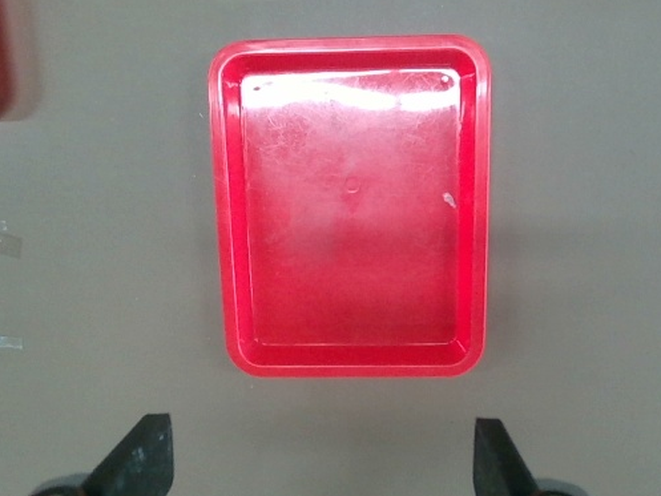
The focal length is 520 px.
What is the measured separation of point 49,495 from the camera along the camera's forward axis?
0.369ft

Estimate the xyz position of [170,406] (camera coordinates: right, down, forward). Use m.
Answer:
(-0.178, 0.178, 0.591)

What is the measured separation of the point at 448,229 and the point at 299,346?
20.1cm

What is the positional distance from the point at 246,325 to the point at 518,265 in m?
0.29

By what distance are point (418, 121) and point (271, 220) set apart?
0.585 ft

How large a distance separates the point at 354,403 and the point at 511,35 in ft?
1.35

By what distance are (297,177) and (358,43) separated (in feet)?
0.47

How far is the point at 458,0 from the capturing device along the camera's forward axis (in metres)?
0.48

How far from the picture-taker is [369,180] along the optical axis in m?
0.52

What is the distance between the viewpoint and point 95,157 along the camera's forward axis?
1.795 ft

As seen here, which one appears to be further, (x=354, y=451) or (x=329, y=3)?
(x=354, y=451)

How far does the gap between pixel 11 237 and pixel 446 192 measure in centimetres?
46.7

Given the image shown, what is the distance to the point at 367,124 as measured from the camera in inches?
19.98

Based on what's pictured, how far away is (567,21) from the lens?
47.1 cm

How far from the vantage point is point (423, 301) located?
1.755ft

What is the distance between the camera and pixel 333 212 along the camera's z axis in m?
0.53

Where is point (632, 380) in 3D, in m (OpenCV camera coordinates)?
(0.323, 0.143, 0.530)

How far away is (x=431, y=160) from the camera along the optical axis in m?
0.51

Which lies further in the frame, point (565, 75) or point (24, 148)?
point (24, 148)

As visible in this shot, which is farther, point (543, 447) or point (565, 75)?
point (543, 447)

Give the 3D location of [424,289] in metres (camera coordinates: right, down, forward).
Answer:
(0.099, 0.043, 0.532)
